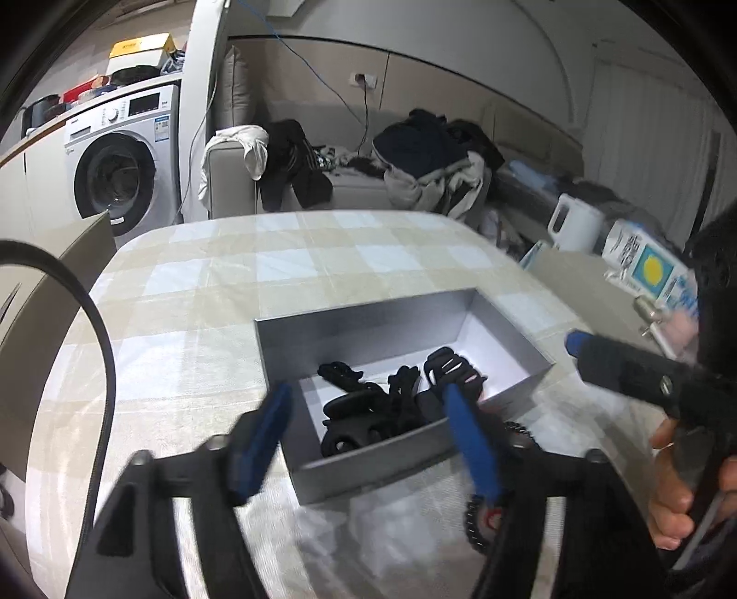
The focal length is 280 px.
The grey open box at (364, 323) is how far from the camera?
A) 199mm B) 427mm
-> A
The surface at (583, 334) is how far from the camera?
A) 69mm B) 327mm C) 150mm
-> C
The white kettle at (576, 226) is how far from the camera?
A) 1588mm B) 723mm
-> B
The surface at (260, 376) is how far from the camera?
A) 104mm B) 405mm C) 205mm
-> C
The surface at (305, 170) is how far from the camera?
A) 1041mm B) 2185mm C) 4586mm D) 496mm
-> A
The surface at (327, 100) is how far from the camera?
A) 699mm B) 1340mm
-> B
